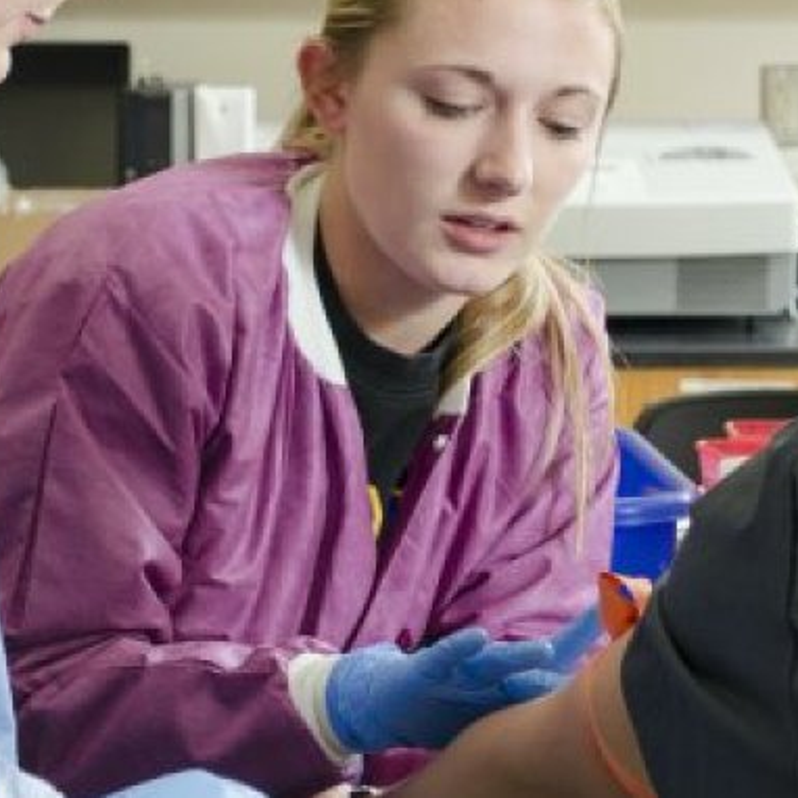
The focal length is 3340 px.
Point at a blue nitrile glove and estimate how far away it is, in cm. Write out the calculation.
Pixel: (425, 690)
Edges: (326, 715), (552, 654)
Span in pixels = √((552 − 326)² + (715 − 654)²) = 234 px
Physical span ≈ 17.8 cm
Depth = focal length × physical span ÷ span in pixels = 3340 × 17.8 ÷ 234 = 254.1 cm
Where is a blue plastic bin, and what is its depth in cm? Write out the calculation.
Pixel: (648, 508)
Edges: (648, 443), (648, 577)
Span in pixels = 577 − 443 = 134 px
Physical span ≈ 11.6 cm
Depth = focal length × physical span ÷ span in pixels = 3340 × 11.6 ÷ 134 = 289.1 cm
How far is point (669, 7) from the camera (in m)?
4.442
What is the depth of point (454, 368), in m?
2.777
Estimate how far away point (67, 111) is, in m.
4.342
